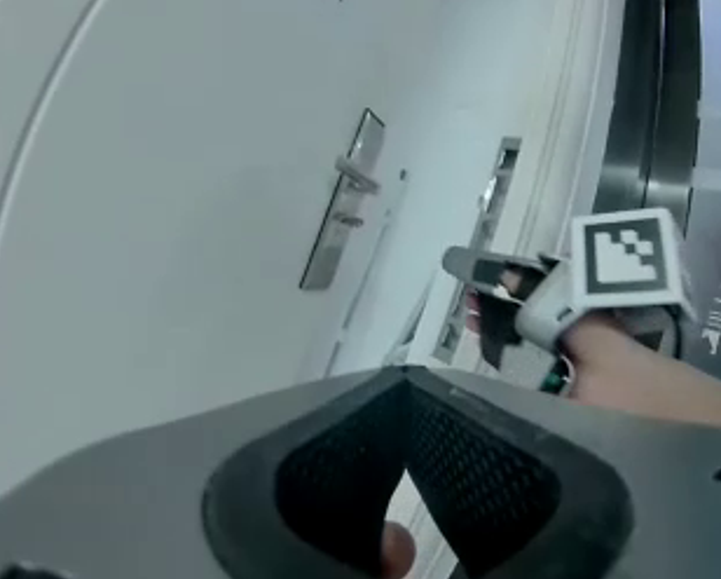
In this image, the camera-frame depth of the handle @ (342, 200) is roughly 61 cm.
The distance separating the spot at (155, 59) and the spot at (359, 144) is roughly 38 cm.
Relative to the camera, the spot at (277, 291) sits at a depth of 58 cm.
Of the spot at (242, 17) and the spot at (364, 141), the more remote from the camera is the spot at (364, 141).
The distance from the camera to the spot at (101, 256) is 33 cm.
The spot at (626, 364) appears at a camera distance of 20 cm.
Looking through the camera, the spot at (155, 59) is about 28 cm away.
